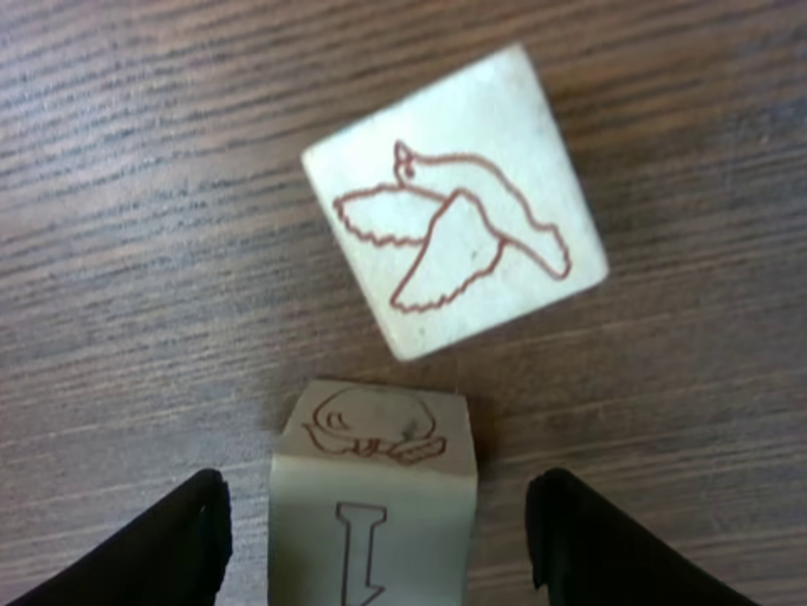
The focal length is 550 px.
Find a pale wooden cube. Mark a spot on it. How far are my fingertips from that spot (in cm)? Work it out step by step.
Where the fingertips would meet: at (381, 497), depth: about 9.5 cm
Pale wooden cube: at (444, 179), depth: about 6.5 cm
Forward = object depth - fingertip depth = 6.5 - 9.5 = -3.0 cm
Right of the fingertips: about 0.8 cm
Down from the fingertips: about -4.9 cm
Distance = sqrt(forward^2 + right^2 + down^2) = sqrt((-3.0)^2 + 0.8^2 + (-4.9)^2) = 5.8 cm
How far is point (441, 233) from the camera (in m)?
0.067
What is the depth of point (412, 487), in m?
0.077
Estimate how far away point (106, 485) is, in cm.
11.8
